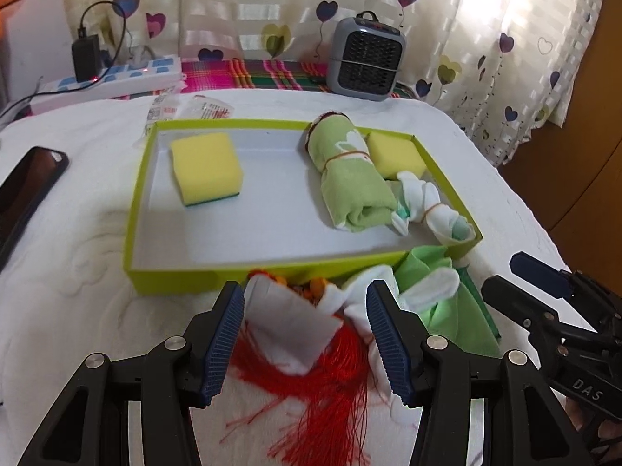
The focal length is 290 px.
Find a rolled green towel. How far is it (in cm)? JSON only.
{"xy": [351, 190], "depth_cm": 21.0}
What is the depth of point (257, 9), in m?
0.399
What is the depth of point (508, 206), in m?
0.333
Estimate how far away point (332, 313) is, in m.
0.162
